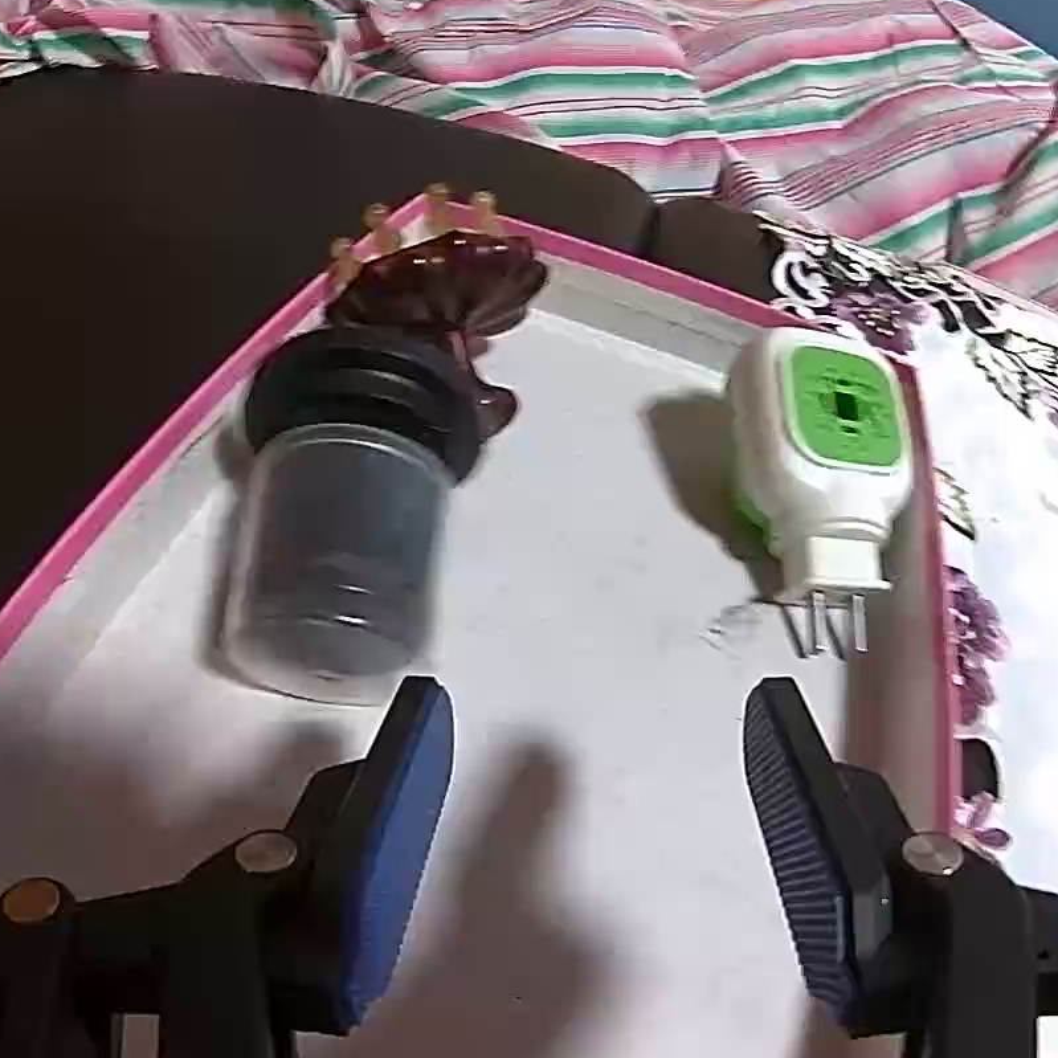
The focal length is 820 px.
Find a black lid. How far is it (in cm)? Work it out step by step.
Location: (383, 378)
Endpoints: (254, 379), (478, 412)
Span in the image = sqrt((478 - 254)**2 + (412 - 379)**2) = 226 px
Physical span ~ 5.1 cm
Distance from the camera = focal length * physical span / span in the image = 820 * 5.1 / 226 = 18.5 cm
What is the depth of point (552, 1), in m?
0.612
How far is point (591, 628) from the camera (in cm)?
19.9
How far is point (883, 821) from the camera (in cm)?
8.2
